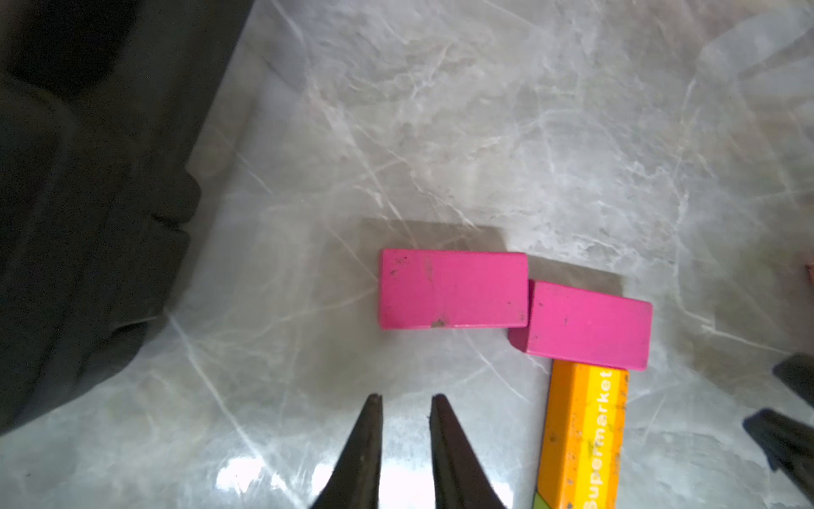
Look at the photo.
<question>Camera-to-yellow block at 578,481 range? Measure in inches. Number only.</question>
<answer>4.6</answer>
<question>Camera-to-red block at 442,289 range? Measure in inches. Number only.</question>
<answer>4.3</answer>
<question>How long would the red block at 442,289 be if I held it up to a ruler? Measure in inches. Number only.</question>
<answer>2.4</answer>
